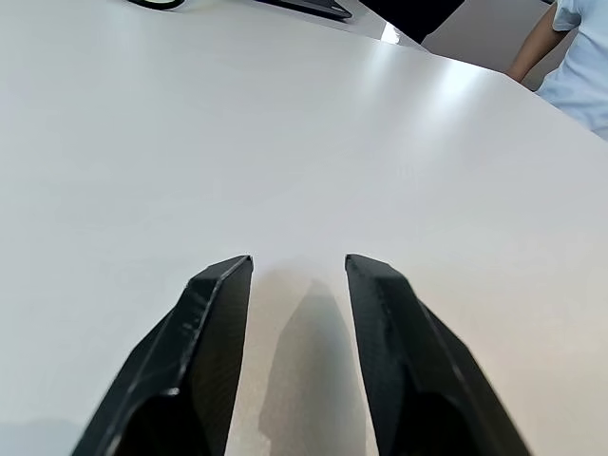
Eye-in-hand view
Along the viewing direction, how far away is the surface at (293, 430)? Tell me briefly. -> Close to 8.6 centimetres.
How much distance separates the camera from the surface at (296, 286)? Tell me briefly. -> 11.8 centimetres from the camera.
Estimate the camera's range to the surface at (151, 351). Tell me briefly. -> 6.0 centimetres or so.
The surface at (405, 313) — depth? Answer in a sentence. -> I'd estimate 6.5 centimetres.
